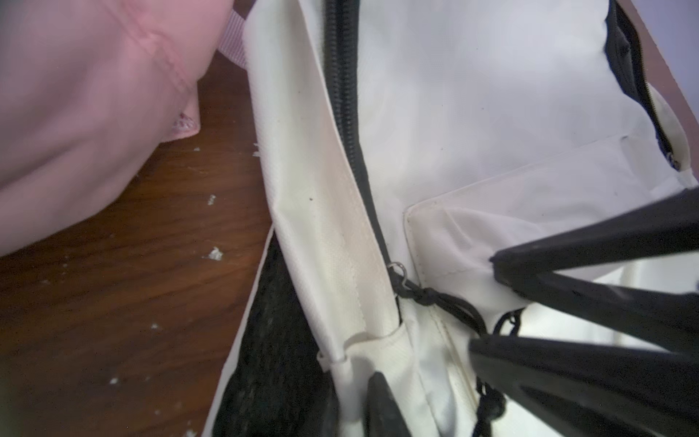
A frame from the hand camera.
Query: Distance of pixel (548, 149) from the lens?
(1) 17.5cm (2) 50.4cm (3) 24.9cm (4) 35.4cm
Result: 1
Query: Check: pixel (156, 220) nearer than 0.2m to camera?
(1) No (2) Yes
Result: 2
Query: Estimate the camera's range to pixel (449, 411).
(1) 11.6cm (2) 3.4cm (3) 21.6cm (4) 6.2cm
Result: 1
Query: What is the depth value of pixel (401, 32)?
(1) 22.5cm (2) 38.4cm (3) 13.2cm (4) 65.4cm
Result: 3
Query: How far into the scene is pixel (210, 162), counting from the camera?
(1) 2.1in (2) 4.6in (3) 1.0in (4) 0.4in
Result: 2
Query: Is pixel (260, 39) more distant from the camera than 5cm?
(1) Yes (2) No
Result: 1
